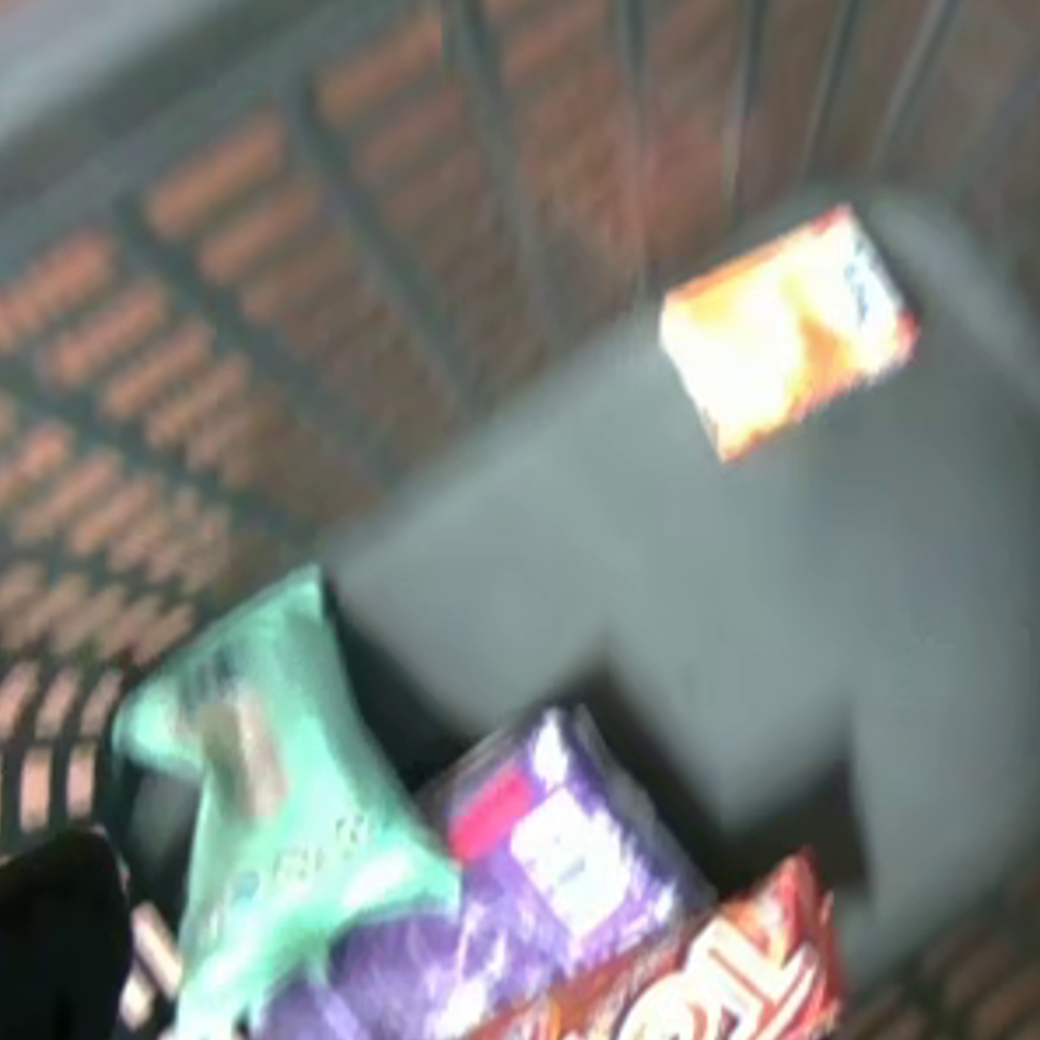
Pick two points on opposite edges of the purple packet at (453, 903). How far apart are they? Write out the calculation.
Real span ≈ 12.5 cm
Endpoints: (264, 1009), (641, 799)
Span in pixels = √((641 − 264)² + (1009 − 799)²) = 432 px
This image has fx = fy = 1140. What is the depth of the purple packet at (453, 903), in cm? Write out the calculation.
Distance from the camera = focal length × real span ÷ span in pixels = 1140 × 12.5 ÷ 432 = 33.0 cm
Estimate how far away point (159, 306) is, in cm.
22.3
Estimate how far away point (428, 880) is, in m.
0.33
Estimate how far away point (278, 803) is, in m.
0.34
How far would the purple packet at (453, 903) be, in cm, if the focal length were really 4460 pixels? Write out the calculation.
Distance from the camera = focal length × real span ÷ span in pixels = 4460 × 12.5 ÷ 432 = 129.1 cm
